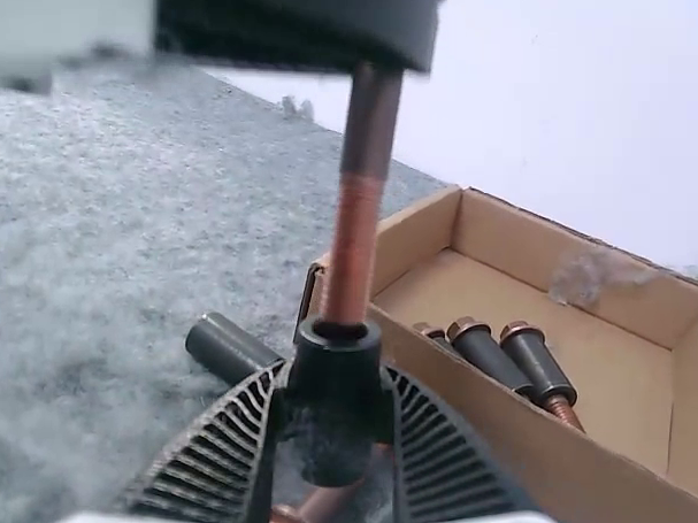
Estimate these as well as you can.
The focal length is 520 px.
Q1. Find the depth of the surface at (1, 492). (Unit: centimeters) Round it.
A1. around 14 centimeters

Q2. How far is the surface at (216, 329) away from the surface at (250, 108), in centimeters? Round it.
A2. around 34 centimeters

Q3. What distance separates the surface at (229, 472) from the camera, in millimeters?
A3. around 86 millimeters

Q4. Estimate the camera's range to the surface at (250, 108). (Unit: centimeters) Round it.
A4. around 49 centimeters

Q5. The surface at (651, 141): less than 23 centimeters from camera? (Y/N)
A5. N

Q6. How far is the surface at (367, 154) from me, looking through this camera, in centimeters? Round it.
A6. around 10 centimeters

